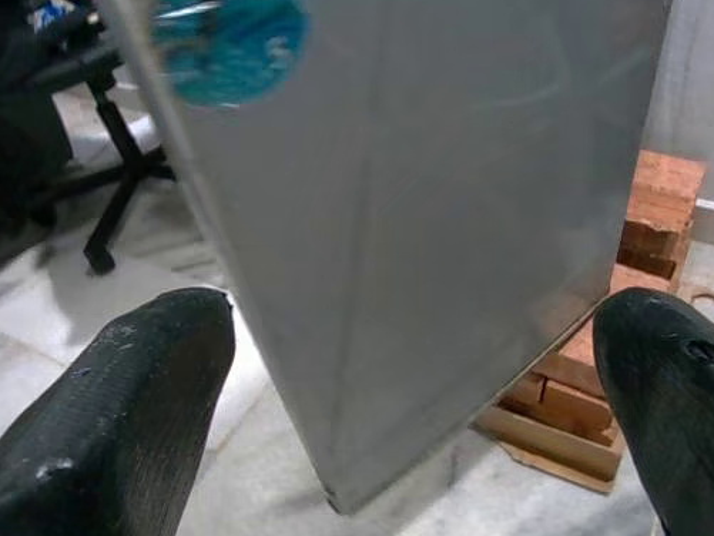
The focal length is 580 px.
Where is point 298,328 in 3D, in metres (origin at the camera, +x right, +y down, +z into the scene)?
(-0.040, 0.042, 0.407)

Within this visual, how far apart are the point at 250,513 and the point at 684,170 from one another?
860mm

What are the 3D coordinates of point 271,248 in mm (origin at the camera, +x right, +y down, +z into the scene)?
(-52, -12, 357)

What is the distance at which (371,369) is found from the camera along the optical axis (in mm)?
490

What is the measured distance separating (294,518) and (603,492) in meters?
0.425

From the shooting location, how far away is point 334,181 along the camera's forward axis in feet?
1.173

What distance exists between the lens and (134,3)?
240 mm

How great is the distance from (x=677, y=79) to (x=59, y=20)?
3.426 ft

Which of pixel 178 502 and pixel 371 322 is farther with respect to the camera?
pixel 371 322

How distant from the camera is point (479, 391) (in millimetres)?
677

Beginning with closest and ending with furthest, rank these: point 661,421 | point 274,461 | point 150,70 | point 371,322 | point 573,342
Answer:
1. point 661,421
2. point 150,70
3. point 371,322
4. point 573,342
5. point 274,461

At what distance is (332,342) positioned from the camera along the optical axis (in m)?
0.438

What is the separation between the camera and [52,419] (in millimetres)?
61

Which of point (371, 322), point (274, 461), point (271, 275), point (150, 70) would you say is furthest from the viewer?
point (274, 461)

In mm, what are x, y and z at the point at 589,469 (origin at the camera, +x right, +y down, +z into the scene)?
(315, 274, 768)

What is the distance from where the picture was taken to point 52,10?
1048 millimetres

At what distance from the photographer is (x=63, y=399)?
64 millimetres

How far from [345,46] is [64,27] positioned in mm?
929

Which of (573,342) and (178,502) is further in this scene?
(573,342)

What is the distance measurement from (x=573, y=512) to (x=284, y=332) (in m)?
0.563

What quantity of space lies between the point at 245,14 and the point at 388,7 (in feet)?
0.289

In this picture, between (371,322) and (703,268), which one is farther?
(703,268)

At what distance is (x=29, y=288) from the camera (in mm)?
1316
